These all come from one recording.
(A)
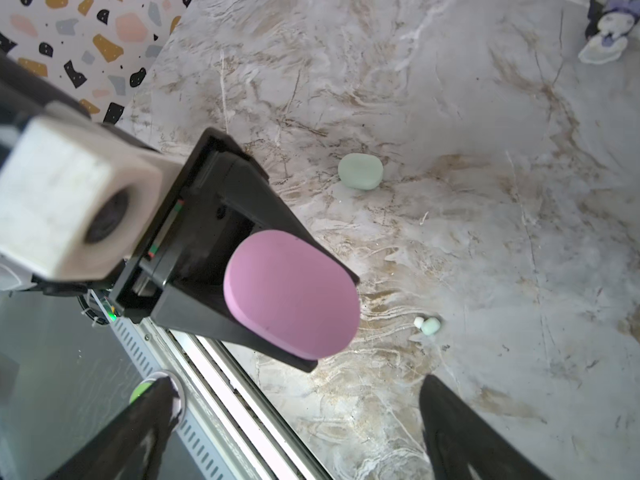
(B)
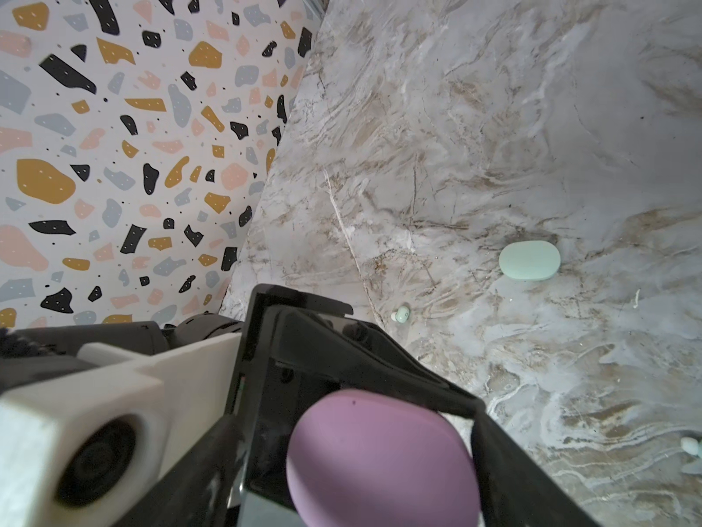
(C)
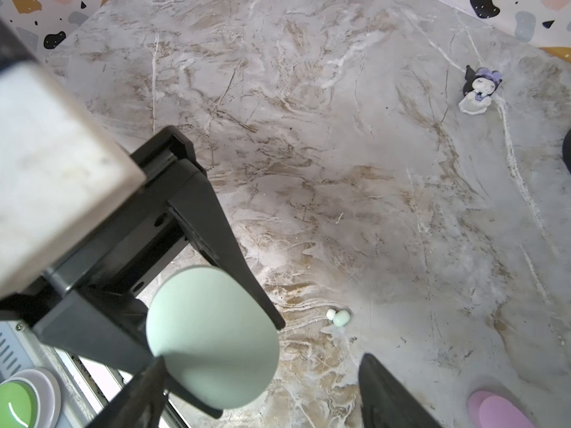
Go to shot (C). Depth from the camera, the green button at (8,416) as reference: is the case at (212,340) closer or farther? Closer
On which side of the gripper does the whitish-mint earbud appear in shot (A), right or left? Right
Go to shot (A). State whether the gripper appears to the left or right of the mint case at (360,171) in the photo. Left
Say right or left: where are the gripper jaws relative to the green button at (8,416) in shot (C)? Right
